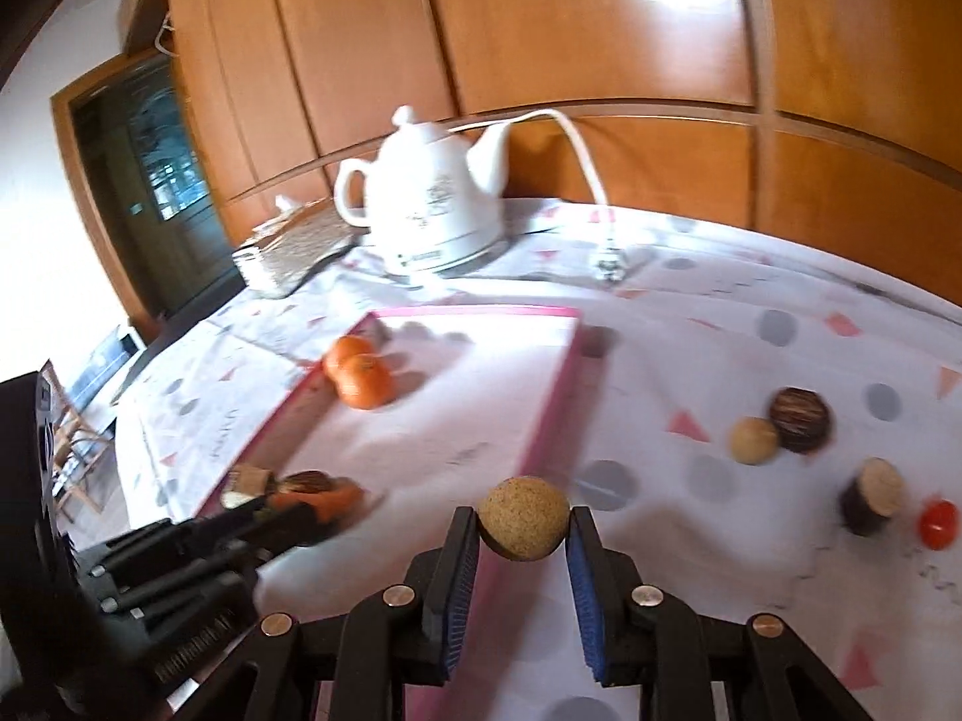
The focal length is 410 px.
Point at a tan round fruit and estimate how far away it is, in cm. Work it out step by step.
Location: (523, 520)
Endpoints: (479, 518), (569, 518)
Size in the image = 569 - 479 = 90 px
Physical size: about 2.5 cm
Distance from the camera = focal length * physical size / size in the image = 410 * 2.5 / 90 = 11.4 cm
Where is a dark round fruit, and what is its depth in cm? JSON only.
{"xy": [801, 411], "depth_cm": 19.0}
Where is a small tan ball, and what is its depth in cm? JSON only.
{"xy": [752, 440], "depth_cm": 18.7}
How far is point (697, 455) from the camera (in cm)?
20.5
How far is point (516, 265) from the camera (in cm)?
40.0
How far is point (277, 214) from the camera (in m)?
0.84
